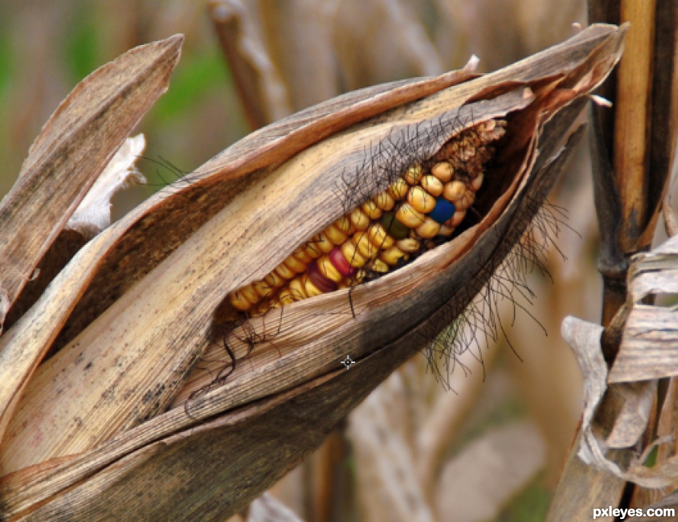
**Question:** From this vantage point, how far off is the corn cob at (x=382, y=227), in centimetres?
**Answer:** I'd say 31.1 centimetres.

